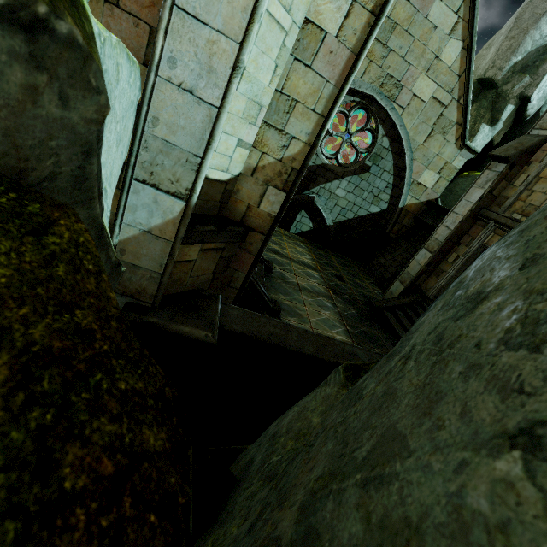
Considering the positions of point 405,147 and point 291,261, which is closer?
point 291,261

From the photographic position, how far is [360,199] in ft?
44.9

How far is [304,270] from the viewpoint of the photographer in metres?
10.7

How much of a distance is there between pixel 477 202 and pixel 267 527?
1170 cm

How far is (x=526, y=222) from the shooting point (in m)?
1.06

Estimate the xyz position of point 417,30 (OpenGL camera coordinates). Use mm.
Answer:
(5496, 9280, -10438)

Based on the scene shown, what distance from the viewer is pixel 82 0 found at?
0.73 meters

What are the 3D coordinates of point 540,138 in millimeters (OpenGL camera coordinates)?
(8537, 4330, -8742)

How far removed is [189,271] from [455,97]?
13.9 m

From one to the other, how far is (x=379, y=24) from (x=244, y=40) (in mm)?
2172

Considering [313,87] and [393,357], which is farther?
[313,87]

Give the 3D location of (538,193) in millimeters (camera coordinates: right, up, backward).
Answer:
(8123, 2454, -8398)

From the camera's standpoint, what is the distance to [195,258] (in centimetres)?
437

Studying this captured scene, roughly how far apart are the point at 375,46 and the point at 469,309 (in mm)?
13510

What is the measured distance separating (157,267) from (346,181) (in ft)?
38.0

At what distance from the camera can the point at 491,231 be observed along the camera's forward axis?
924cm

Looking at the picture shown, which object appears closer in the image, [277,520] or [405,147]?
[277,520]

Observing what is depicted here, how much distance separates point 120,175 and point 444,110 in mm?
13906

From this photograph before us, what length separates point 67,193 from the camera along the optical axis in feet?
2.71

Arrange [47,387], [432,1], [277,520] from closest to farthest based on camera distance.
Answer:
1. [47,387]
2. [277,520]
3. [432,1]

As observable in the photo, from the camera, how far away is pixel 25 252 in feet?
1.77

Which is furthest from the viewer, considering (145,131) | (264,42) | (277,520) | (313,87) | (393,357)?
(313,87)

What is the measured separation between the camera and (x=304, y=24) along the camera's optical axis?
139 inches
